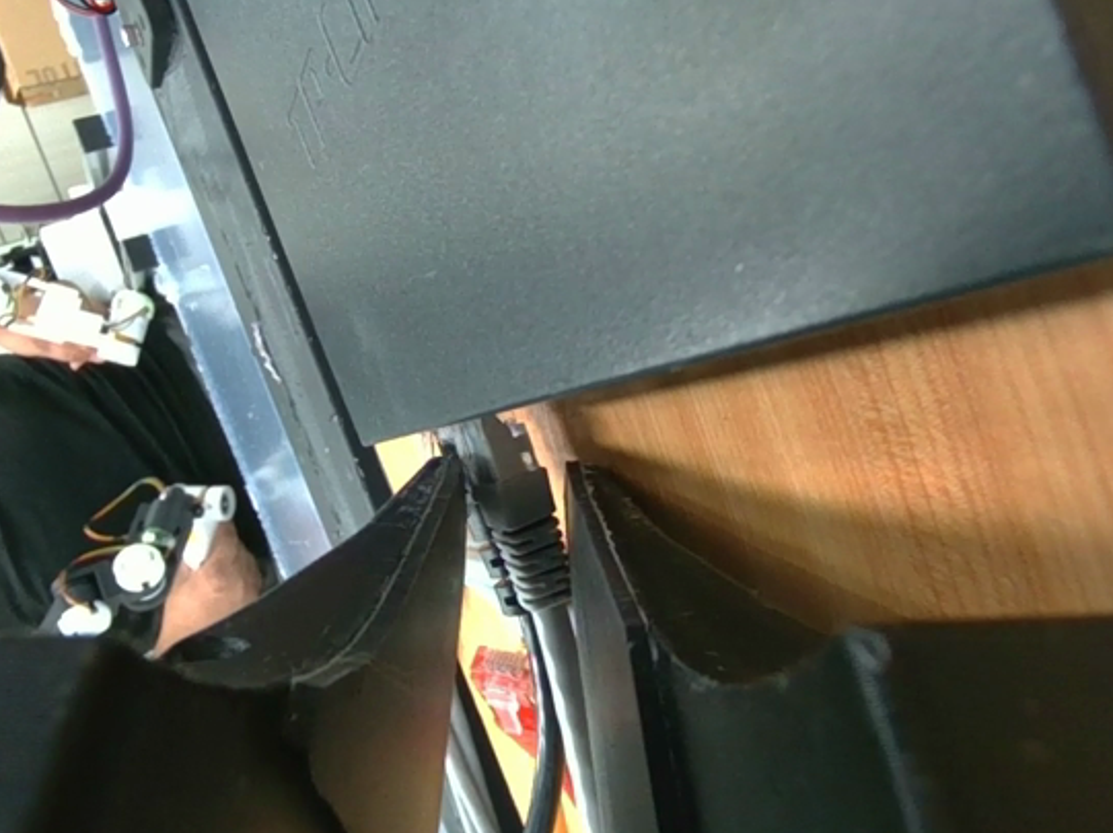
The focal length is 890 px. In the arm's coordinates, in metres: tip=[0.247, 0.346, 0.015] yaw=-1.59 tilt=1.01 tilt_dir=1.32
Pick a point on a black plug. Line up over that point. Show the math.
Black plug: at (515, 527)
Going straight down, the gripper lands at: (527, 477)
Offset right in the image ≈ 0.007 m
Offset up in the image ≈ -0.002 m
Image right, in the arm's axes = (cos(yaw), sin(yaw)) = (cos(-1.59), sin(-1.59)) = (-0.019, -1.000)
Image up, in the arm's axes = (-sin(yaw), cos(yaw)) = (1.000, -0.019)
Move = offset right × image right + offset up × image up = 0.007 × (-0.019, -1.000) + (-0.002) × (1.000, -0.019) = (-0.002, -0.007) m
Goal = tip + move = (0.247, 0.346) + (-0.002, -0.007) = (0.245, 0.339) m
Length of the move = √((-0.002)² + (-0.007)²) = 0.007 m
Lined up already (within 0.02 m)? 0.007 < 0.02, so yes
